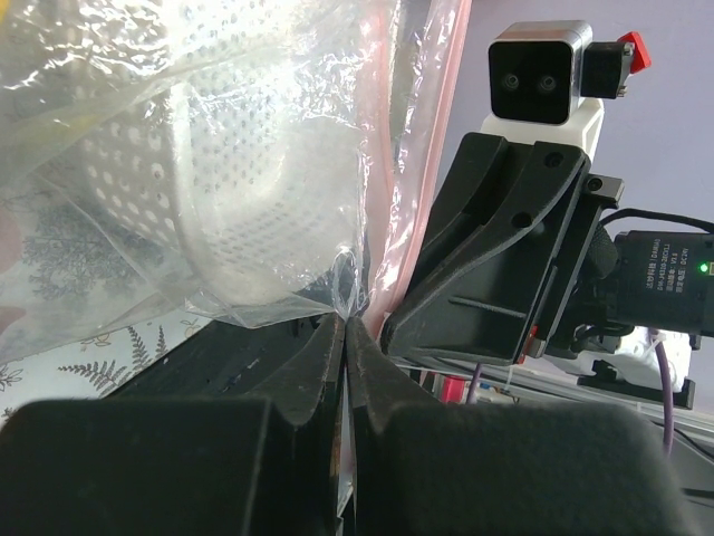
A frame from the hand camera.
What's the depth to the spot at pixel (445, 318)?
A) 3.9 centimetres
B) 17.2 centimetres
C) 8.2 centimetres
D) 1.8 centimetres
B)
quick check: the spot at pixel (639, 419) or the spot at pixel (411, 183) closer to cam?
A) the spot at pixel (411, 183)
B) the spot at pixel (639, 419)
B)
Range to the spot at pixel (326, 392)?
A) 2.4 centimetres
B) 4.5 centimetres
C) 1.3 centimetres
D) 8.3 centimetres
D)
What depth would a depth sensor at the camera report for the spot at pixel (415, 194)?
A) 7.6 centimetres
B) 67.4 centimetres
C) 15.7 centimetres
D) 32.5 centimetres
C)
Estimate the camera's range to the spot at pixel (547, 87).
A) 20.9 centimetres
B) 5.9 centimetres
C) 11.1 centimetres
A)
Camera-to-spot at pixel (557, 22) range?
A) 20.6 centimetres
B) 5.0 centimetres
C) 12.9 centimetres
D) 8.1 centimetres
A)
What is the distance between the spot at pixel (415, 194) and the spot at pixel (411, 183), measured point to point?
0.4 centimetres.
